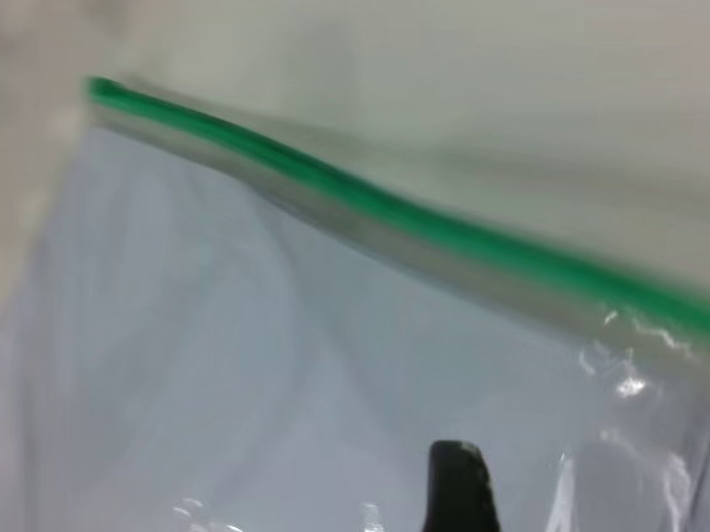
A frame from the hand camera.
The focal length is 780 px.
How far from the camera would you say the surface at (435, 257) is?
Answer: The range from the camera to the surface at (435, 257) is 0.235 metres.
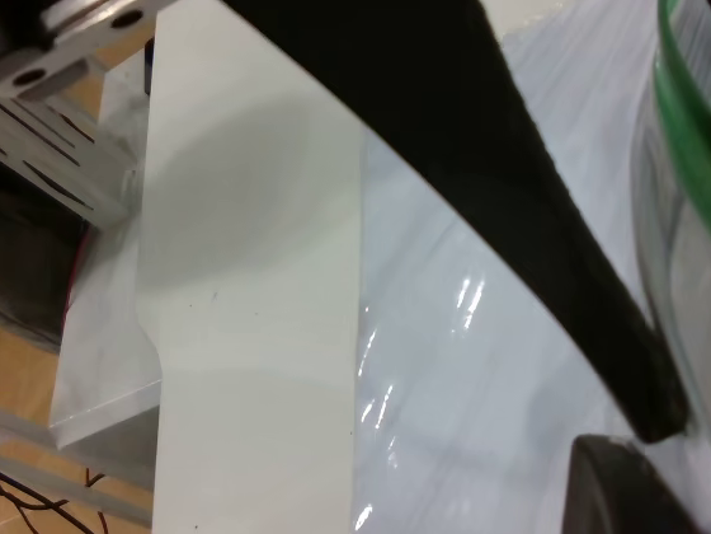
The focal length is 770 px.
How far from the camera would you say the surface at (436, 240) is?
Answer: The range from the camera to the surface at (436, 240) is 0.323 metres.
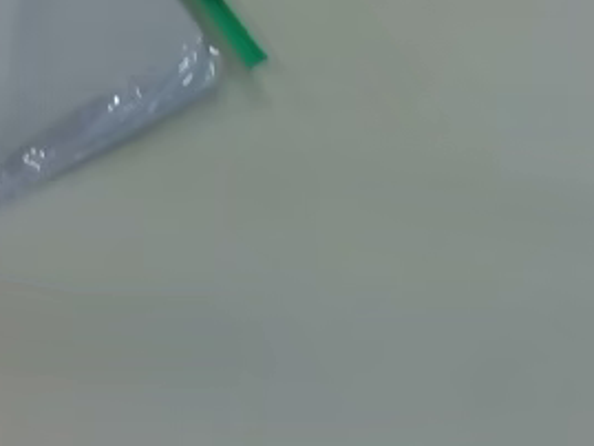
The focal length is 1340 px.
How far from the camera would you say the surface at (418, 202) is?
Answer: The range from the camera to the surface at (418, 202) is 0.543 metres.
